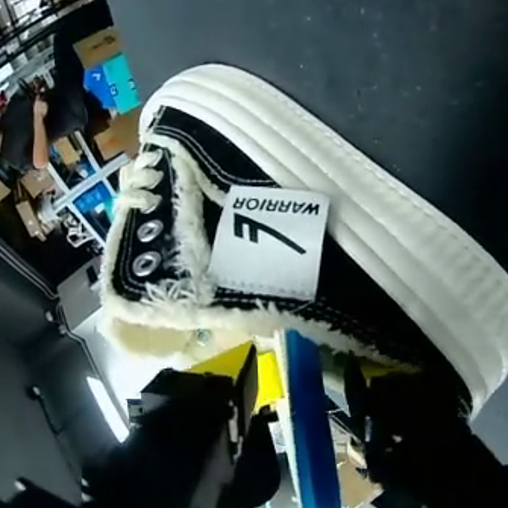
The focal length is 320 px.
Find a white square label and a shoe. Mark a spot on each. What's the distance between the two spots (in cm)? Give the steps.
White square label: pixel (267, 250), depth ≈ 10.2 cm
Shoe: pixel (413, 293), depth ≈ 9.0 cm
Difference across the image ≈ 4.6 cm
Depth difference = 10.2 - 9.0 = 1.2 cm
Distance = √(difference across the image² + depth difference²) = √(4.6² + 1.2²) = 4.8 cm
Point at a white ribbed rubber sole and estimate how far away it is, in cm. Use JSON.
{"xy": [449, 285], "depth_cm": 8.8}
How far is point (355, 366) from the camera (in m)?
0.087
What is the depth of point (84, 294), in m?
3.107
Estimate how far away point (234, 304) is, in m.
0.096
